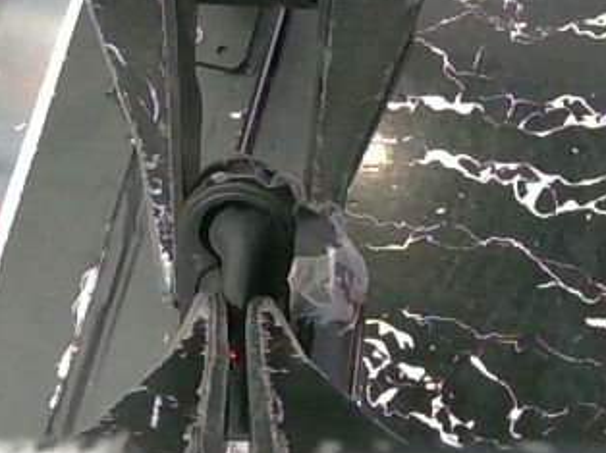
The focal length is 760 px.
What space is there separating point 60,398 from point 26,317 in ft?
0.170

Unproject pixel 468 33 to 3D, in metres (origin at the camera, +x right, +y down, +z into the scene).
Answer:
(0.098, -0.116, 0.460)

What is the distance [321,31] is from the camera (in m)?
0.141

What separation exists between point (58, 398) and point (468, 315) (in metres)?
0.239

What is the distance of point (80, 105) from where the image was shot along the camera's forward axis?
453 millimetres

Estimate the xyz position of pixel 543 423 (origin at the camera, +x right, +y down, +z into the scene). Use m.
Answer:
(0.132, 0.108, 0.429)

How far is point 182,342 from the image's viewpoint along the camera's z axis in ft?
0.367

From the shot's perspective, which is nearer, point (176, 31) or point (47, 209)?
point (176, 31)

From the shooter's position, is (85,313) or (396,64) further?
(85,313)

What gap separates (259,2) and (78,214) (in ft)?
0.957

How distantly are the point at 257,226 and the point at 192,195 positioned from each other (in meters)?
0.015

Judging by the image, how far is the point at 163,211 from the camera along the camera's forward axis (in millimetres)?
156

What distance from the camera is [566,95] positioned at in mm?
454

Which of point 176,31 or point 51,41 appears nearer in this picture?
point 176,31

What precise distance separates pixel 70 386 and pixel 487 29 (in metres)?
0.325

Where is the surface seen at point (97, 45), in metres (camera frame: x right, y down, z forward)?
(-0.128, -0.112, 0.458)

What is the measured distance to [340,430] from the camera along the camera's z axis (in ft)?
0.272

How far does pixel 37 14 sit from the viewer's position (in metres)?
0.464

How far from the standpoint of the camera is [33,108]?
455 mm

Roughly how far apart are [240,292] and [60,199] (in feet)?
1.095

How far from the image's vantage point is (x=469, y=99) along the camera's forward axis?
455mm
